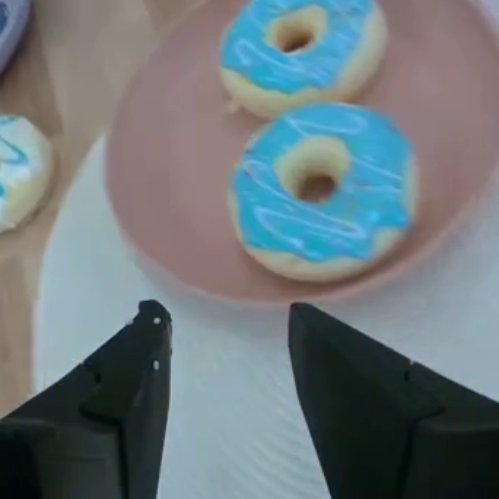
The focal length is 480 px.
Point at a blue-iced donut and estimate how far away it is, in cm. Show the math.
Position in the image: (315, 241)
Edges: (231, 192), (416, 192)
Size in pixels = 416 − 231 = 185 px
True size ≈ 7.6 cm
Depth = focal length × true size ÷ size in pixels = 480 × 7.6 ÷ 185 = 19.7 cm
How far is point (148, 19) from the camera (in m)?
0.333
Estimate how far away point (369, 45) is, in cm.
22.0
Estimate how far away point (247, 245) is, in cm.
20.9
